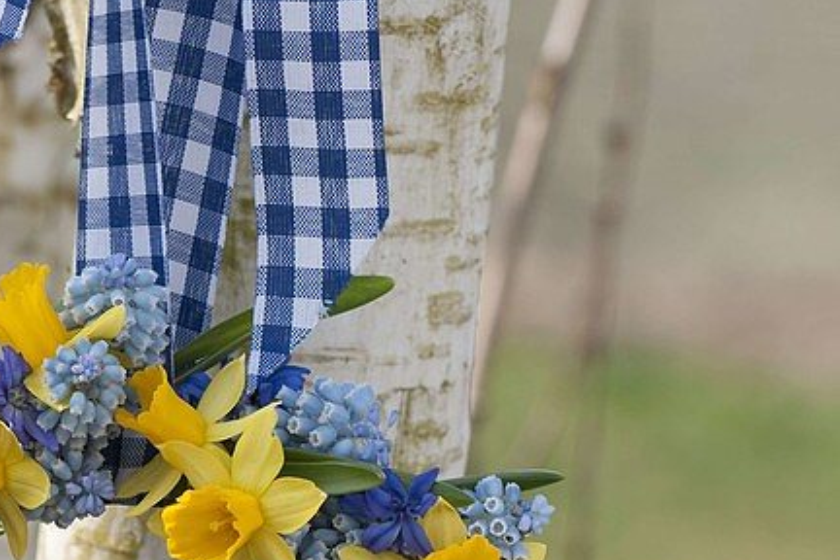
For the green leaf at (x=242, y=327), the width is 0.8 centimeters.
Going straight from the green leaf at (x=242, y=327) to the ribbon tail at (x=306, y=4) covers 7.7 centimeters.
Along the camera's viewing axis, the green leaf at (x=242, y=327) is 73.5 centimeters out.
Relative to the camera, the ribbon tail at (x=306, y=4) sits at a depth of 72.4 centimeters.
